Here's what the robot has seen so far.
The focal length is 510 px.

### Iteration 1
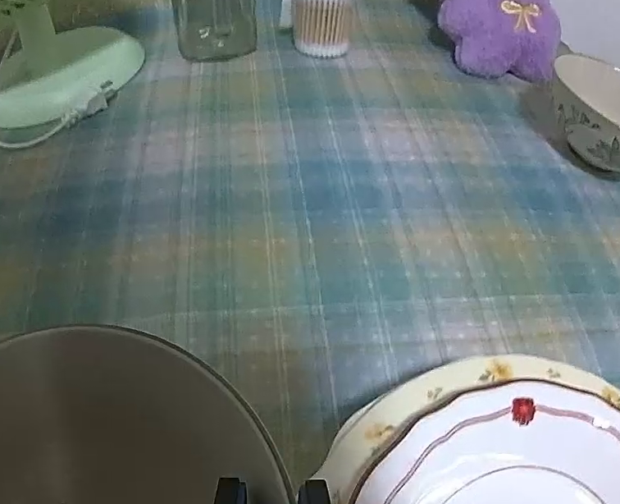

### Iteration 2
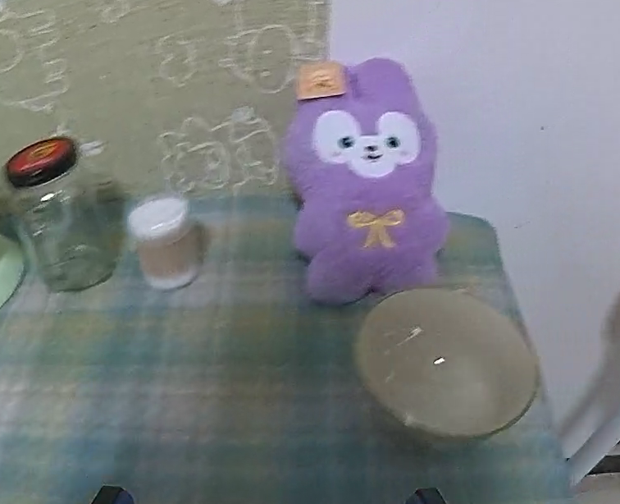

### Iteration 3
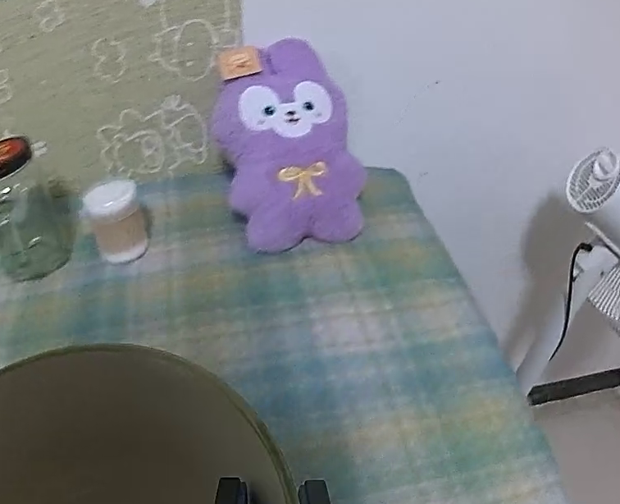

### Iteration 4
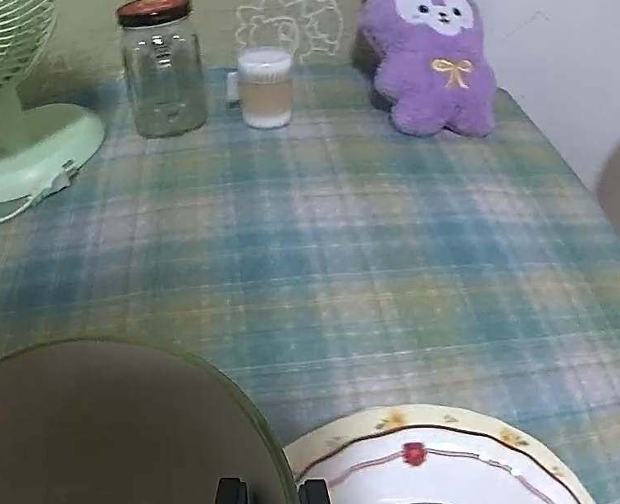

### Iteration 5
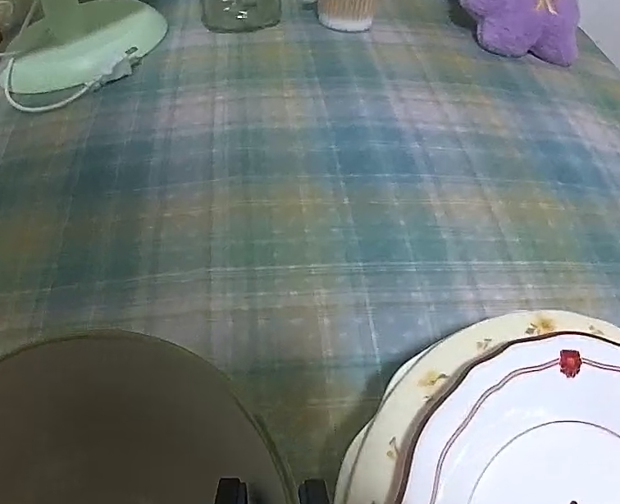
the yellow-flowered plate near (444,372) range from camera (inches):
7.7
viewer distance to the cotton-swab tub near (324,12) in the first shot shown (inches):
17.1
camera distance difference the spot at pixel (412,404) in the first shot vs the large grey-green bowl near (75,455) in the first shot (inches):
2.4
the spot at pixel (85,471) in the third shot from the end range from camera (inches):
5.6
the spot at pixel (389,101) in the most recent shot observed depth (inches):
15.2
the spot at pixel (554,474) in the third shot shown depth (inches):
12.7
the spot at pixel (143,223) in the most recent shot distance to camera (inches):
11.5
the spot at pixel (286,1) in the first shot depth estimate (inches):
18.1
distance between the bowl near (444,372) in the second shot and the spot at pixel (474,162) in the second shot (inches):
10.7
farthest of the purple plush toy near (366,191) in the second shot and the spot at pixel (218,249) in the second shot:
spot at pixel (218,249) in the second shot
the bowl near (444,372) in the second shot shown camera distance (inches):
14.1
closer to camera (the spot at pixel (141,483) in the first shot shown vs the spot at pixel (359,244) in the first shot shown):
spot at pixel (141,483) in the first shot shown
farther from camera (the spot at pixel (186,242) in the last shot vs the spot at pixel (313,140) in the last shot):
spot at pixel (313,140) in the last shot
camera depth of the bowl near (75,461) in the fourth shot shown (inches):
5.5
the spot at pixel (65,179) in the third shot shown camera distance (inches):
22.4
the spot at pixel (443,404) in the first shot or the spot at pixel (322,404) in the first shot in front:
spot at pixel (443,404) in the first shot
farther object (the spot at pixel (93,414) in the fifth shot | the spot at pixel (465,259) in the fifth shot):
spot at pixel (465,259) in the fifth shot
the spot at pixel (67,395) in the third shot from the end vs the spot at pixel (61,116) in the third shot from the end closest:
spot at pixel (67,395) in the third shot from the end
